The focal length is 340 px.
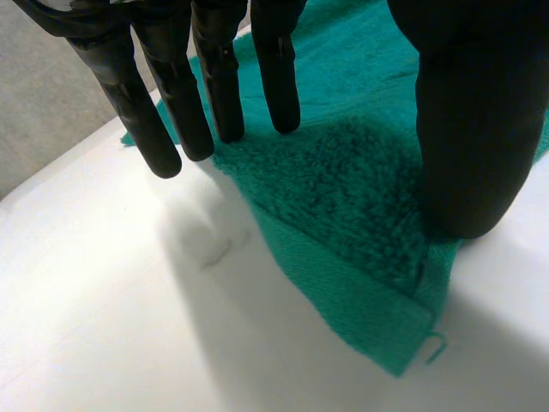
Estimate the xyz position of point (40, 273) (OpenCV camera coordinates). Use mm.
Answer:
(-167, 46, 237)

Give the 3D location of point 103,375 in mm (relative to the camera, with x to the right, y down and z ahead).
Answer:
(-70, 68, 136)

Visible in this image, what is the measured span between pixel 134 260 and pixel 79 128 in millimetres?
534

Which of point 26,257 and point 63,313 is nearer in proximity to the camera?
point 63,313

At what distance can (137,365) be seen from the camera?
0.131 metres

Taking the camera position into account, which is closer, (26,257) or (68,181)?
(26,257)

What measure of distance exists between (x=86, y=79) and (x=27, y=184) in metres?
0.207

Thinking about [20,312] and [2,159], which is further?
[2,159]

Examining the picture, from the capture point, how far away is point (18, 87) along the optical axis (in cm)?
54.7

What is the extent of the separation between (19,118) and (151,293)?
583mm

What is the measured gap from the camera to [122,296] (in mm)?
168

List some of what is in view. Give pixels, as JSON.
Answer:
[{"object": "towel", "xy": [343, 190]}]

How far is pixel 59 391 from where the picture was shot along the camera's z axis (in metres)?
0.140

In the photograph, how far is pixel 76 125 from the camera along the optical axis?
605 millimetres

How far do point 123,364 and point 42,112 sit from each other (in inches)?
23.63

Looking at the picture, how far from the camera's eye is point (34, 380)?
0.153m

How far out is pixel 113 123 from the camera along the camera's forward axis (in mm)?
604

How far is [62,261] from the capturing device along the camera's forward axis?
233mm
